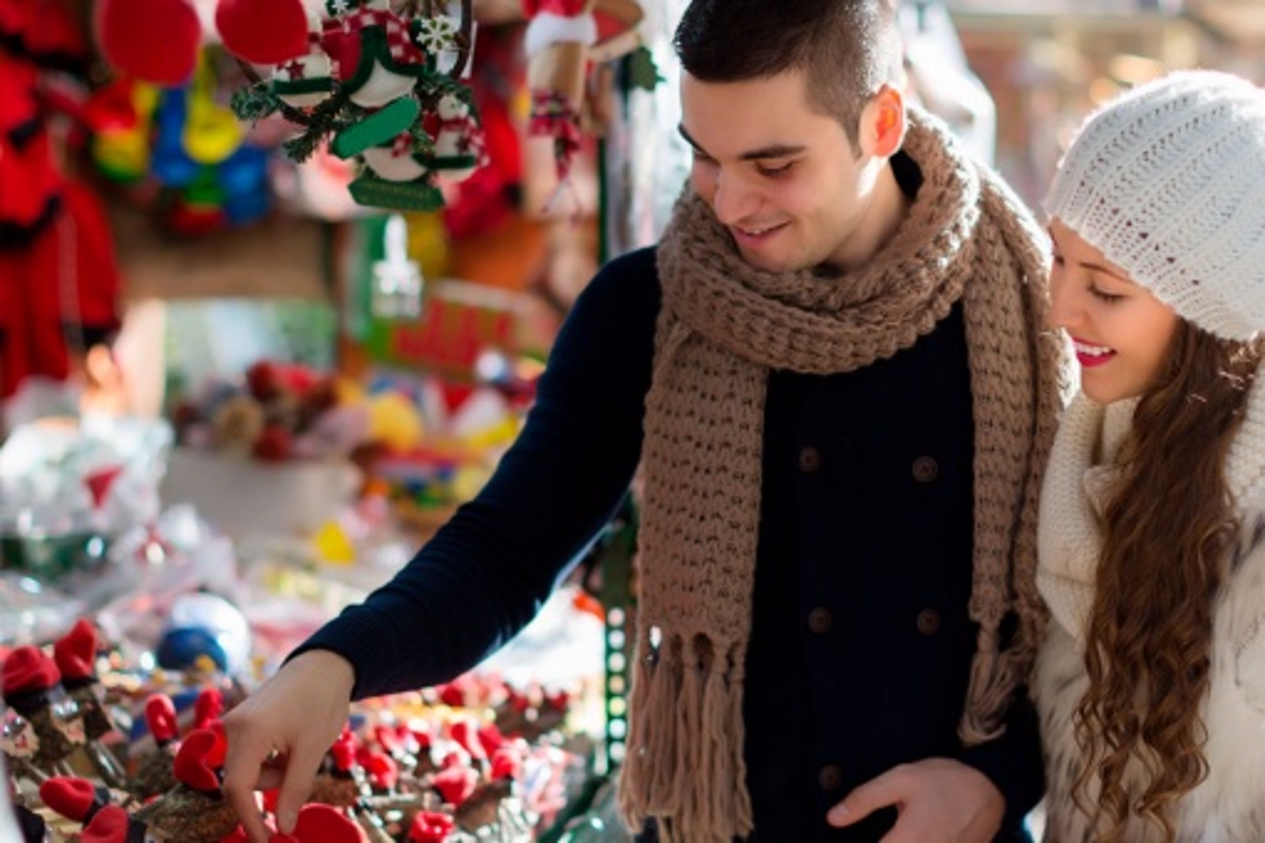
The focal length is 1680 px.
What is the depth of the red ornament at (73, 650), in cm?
184.1
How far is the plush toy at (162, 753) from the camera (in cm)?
179.5
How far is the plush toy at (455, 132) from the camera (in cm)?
169.3
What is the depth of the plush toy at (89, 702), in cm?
180.4
